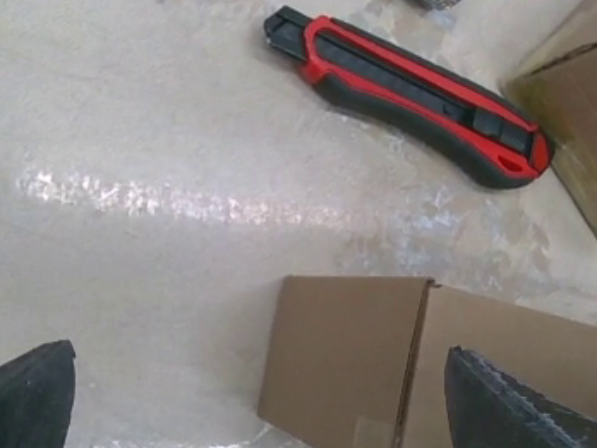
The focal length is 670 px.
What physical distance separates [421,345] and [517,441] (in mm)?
88

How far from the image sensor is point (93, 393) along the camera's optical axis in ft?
0.815

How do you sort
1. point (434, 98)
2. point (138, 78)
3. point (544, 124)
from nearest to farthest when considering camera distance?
point (138, 78) → point (434, 98) → point (544, 124)

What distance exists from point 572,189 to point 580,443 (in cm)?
28.8

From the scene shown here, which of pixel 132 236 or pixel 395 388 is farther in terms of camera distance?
pixel 132 236

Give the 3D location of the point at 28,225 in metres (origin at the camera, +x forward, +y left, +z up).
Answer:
(0.245, 0.099, -0.001)

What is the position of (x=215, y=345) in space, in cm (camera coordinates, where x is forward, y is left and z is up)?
(27.0, 3.4, -5.0)

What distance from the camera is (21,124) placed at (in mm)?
247

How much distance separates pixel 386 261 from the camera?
12.12 inches

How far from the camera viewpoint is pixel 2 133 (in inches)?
9.62

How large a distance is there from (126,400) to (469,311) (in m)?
0.135

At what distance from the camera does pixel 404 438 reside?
0.186 metres

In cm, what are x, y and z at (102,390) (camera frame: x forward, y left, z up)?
(25.0, 7.4, -6.3)

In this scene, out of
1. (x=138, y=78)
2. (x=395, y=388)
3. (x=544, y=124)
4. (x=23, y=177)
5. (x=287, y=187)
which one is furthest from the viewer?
(x=544, y=124)

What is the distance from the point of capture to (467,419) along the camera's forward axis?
0.433 ft

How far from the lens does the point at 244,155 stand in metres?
0.283

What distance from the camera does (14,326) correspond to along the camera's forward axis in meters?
0.239

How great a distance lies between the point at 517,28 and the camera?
0.355 m

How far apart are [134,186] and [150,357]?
6.7 cm

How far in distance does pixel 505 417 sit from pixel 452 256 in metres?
0.219

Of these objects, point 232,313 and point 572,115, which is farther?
point 572,115

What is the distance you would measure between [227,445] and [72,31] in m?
0.174

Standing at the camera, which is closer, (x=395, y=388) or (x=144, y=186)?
(x=395, y=388)
